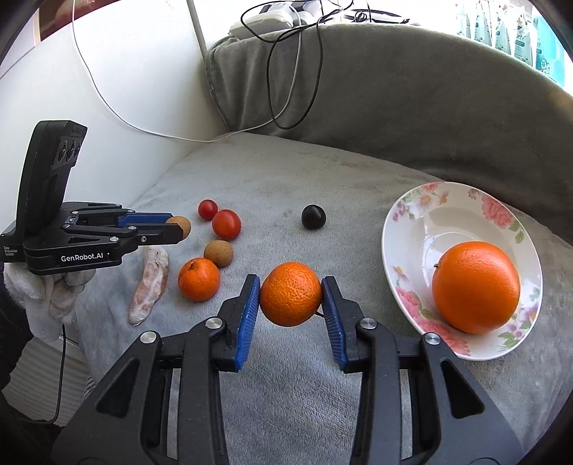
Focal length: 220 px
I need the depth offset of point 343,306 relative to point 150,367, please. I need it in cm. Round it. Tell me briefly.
Roughly 4 cm farther from the camera.
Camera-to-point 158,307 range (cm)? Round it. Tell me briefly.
It's roughly 18 cm from the lens.
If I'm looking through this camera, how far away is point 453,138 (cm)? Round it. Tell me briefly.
Around 21 cm.
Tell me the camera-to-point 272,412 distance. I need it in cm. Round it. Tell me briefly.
11 cm, roughly.
